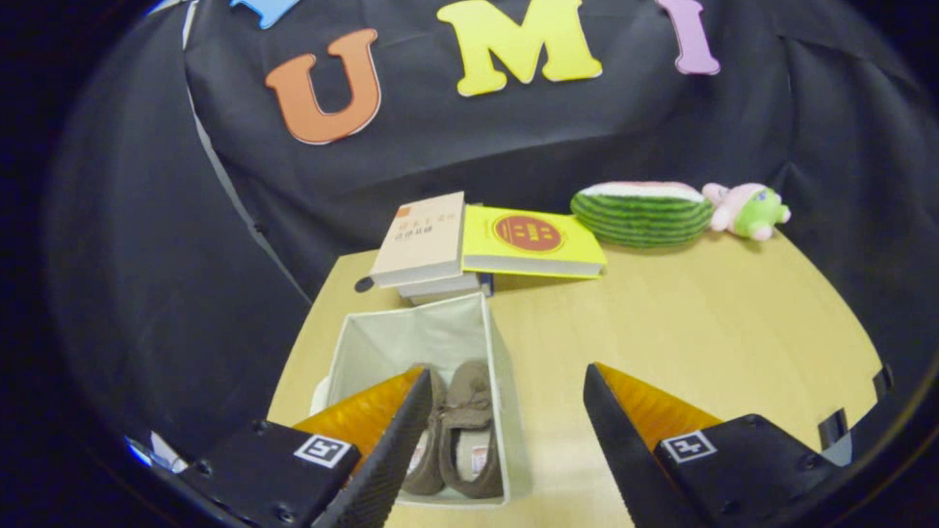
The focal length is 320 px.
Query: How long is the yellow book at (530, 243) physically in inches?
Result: It measures roughly 10.5 in.
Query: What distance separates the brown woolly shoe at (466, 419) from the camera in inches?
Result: Looks like 13.9 in.
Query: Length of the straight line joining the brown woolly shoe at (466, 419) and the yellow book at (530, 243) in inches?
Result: Around 14.2 in, point to point.
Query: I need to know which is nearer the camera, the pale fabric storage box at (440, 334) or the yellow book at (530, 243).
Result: The pale fabric storage box is closest.
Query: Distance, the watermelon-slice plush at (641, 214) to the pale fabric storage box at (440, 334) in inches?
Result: Roughly 17.0 in.
